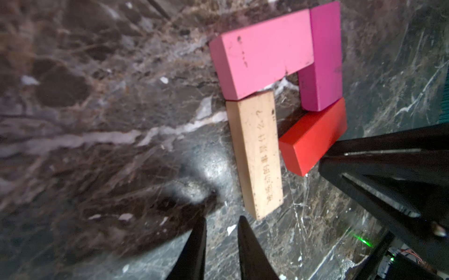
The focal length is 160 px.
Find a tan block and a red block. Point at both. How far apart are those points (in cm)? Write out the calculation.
Tan block: at (258, 155), depth ≈ 9.3 cm
Red block: at (313, 138), depth ≈ 11.3 cm
Gap in the image plane ≈ 4.6 cm
Depth gap = 11.3 − 9.3 = 2.0 cm
Total distance = √(gap in the image plane² + depth gap²) = √(4.6² + 2.0²) = 5.0 cm
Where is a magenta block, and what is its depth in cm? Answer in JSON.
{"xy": [323, 61], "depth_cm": 10.4}
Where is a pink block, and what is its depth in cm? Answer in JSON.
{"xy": [264, 50], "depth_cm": 8.1}
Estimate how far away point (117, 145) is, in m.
0.07
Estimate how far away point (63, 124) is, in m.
0.06
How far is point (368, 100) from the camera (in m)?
0.17
